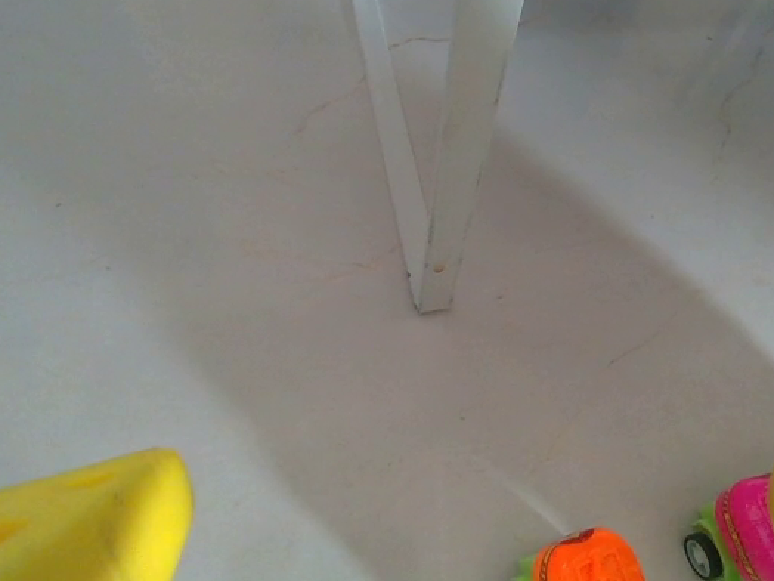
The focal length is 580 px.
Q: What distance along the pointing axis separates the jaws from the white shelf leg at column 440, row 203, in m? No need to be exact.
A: roughly 0.07 metres
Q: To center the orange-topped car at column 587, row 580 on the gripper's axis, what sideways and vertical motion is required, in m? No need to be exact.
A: 0.03 metres right; 0.06 metres down
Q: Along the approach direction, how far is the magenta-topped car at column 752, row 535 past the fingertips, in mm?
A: roughly 39 millimetres
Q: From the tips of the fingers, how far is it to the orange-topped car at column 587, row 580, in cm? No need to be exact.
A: roughly 7 centimetres
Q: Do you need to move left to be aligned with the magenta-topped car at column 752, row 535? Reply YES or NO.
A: NO
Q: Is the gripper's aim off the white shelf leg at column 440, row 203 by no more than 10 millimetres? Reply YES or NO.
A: NO
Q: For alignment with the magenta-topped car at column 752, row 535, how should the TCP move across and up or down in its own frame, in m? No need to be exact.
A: 0.07 metres right; 0.06 metres down
